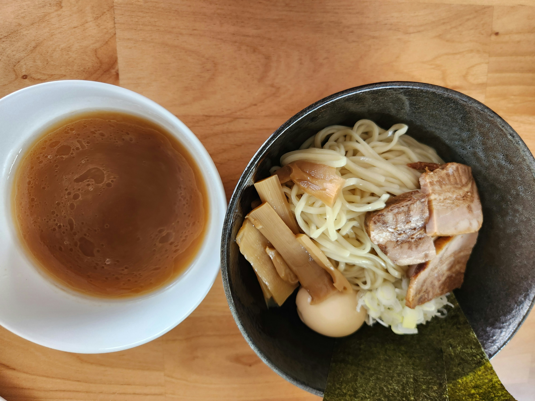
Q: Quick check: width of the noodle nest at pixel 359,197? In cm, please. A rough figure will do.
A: 13 cm.
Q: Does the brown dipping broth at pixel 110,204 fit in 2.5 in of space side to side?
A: No.
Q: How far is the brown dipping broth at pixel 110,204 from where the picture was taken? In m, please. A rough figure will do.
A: 0.27 m.
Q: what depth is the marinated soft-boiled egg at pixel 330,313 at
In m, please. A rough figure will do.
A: 0.26 m.
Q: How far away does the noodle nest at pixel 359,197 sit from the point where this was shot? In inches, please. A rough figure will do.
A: 10 in.
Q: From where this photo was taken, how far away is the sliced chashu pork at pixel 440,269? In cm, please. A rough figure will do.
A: 26 cm.
